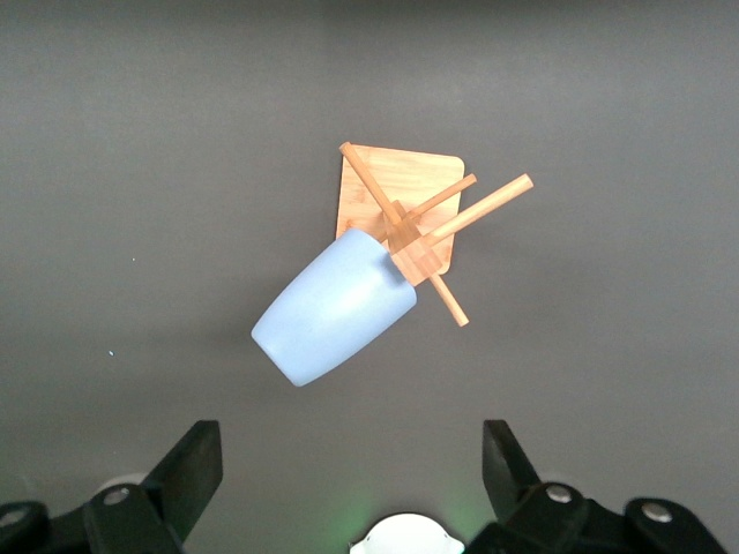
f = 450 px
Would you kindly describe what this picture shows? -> A light blue cup-shaped object sits against a wooden stand with several pegs on a plain grey surface, with black gripper fingers at the bottom edge of the view.
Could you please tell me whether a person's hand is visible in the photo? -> No, there isn't.
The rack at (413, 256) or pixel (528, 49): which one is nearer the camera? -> rack at (413, 256)
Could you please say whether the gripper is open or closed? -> It is open.
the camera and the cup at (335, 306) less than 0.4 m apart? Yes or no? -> yes
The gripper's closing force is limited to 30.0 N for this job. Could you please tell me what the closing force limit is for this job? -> The closing force limit is 30.0 N.
